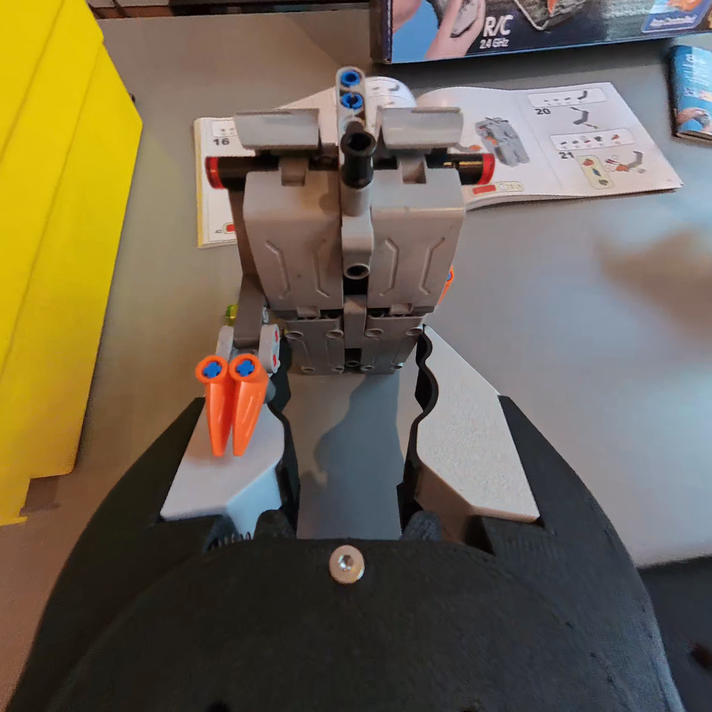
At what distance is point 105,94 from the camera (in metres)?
0.194

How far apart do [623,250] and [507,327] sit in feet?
0.362

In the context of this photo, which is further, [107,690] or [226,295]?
[226,295]

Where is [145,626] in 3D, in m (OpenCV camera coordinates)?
(-0.031, 0.040, 0.044)

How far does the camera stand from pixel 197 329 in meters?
0.184

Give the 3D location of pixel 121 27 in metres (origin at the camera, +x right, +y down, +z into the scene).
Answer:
(-0.223, -0.313, 0.284)

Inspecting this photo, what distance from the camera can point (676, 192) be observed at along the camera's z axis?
0.230 meters

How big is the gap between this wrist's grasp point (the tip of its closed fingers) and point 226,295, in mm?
95

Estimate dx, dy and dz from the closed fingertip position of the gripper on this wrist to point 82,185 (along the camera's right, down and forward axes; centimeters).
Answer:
(-15.4, -8.2, 1.6)

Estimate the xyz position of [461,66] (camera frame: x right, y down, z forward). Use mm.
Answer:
(97, -266, 275)

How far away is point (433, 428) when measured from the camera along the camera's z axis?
0.264ft

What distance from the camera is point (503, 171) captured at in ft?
0.726

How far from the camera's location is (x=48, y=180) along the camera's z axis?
14.6 centimetres

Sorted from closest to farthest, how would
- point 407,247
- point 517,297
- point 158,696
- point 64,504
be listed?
1. point 158,696
2. point 407,247
3. point 64,504
4. point 517,297

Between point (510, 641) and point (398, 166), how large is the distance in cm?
9.6

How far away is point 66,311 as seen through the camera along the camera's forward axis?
0.153 metres

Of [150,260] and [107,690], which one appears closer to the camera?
[107,690]

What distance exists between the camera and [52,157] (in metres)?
0.149

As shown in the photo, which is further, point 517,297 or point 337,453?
point 517,297

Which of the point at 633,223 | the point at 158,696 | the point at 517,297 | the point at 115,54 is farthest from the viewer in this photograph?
the point at 115,54

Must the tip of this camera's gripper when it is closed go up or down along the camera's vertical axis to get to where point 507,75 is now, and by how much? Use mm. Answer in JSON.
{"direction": "up", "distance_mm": 242}

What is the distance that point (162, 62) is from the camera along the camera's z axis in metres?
0.269

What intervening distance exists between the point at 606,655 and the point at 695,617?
14.7cm

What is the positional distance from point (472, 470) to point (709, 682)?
6.16 inches

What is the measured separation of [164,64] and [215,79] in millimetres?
52

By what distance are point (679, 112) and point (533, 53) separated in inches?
5.37

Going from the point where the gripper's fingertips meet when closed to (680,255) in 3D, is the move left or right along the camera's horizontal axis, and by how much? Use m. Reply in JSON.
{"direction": "right", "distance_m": 0.229}
